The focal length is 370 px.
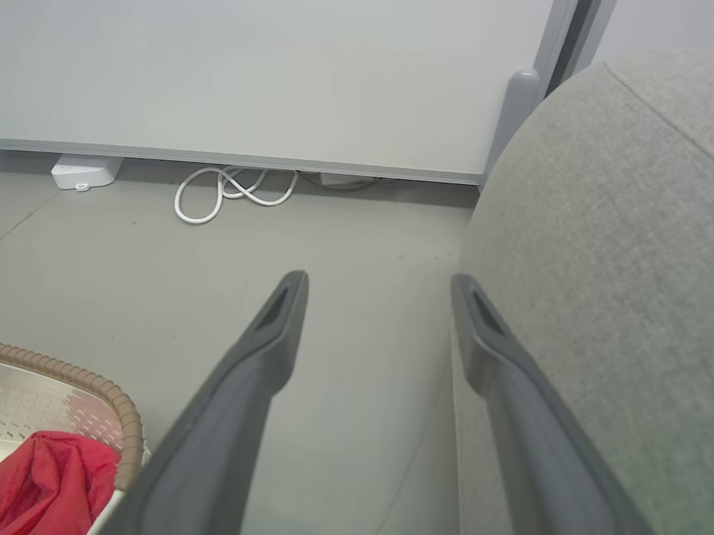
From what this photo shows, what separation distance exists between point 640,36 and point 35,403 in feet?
2.39

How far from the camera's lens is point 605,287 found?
0.12 m

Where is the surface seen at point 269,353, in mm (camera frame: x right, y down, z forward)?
(-18, 18, 79)

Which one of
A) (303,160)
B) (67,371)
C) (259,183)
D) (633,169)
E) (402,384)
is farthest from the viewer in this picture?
(259,183)

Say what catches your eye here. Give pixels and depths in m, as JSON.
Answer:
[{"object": "seat", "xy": [652, 260], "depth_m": 0.104}]

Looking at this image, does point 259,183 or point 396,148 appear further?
point 259,183

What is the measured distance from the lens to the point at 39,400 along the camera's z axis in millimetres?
277

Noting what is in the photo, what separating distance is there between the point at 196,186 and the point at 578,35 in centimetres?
62.8

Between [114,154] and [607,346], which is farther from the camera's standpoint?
[114,154]

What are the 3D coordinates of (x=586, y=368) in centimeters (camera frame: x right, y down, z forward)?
(7.5, 3.3, 11.4)

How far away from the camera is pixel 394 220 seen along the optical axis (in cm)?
61.1

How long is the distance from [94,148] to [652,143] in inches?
29.42

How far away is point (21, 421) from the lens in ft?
1.02

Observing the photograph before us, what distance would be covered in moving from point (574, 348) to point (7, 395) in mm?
388

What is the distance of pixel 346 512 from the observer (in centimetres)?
32.3

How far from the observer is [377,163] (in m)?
0.58

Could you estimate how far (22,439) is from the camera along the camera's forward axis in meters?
0.34

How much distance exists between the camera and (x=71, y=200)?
63.3 centimetres
